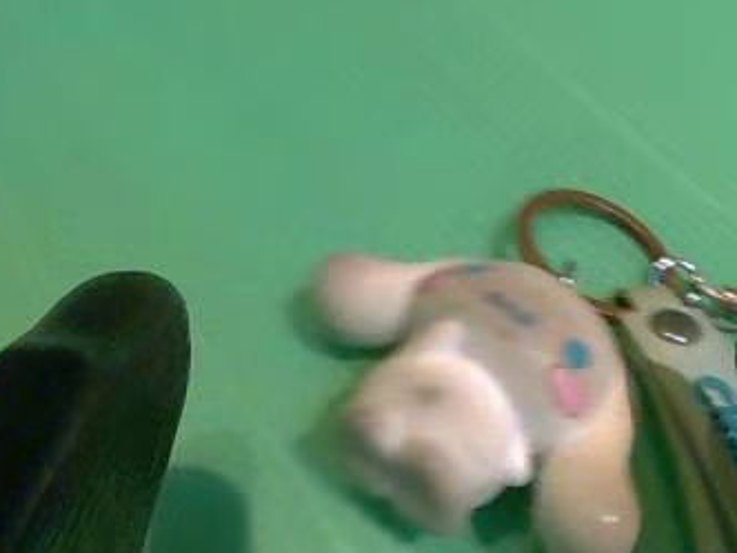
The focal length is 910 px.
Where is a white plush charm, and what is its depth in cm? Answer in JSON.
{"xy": [500, 389], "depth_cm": 12.4}
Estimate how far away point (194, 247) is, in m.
0.15
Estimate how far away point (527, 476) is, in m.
0.12
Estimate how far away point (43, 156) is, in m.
0.16
